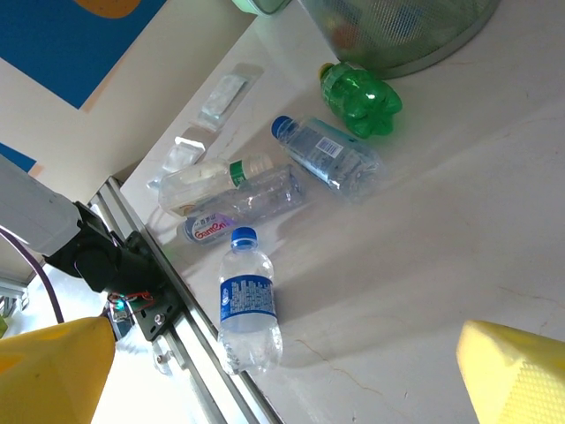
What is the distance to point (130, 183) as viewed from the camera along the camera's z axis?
0.678 m

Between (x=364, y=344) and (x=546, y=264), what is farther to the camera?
(x=364, y=344)

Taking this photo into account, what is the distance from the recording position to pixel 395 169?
379 millimetres

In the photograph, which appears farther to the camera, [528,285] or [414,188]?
[414,188]

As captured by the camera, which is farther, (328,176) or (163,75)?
(163,75)

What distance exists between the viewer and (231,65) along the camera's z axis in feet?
2.184

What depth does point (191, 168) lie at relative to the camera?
1.595ft

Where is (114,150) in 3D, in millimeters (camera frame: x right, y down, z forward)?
(-345, -127, 715)

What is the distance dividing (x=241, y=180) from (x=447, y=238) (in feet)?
0.825

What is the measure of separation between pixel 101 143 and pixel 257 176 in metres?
0.437

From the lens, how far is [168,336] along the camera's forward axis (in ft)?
1.479

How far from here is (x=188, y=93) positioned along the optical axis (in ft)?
2.462

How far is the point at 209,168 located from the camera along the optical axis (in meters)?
0.472

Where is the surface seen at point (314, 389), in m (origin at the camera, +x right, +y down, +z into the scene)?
(0.032, 0.166, 0.322)

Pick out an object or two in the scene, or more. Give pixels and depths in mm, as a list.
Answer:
- blue-labelled bottle (247, 300): 341 mm

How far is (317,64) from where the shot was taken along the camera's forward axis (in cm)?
52.8

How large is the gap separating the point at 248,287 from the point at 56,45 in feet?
1.790

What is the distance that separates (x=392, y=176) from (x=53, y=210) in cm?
37.2
